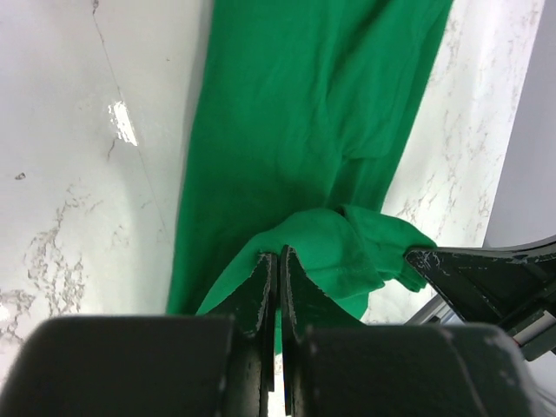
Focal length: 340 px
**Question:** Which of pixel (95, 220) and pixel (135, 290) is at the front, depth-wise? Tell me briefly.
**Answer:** The nearer one is pixel (95, 220).

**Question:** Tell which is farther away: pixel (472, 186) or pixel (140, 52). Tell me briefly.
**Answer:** It would be pixel (472, 186).

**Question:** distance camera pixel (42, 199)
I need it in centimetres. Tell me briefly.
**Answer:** The camera is 15.7 centimeters from pixel (42, 199).

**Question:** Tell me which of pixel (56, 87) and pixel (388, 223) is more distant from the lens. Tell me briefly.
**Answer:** Pixel (388, 223) is further away.

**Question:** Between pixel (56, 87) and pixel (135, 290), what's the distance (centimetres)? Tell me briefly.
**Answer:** Around 11.9 centimeters, point to point.

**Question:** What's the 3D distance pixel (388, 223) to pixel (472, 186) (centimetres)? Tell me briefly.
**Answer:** Approximately 28.8 centimeters.

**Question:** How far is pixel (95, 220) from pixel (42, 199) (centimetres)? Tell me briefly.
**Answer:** Roughly 2.6 centimeters.

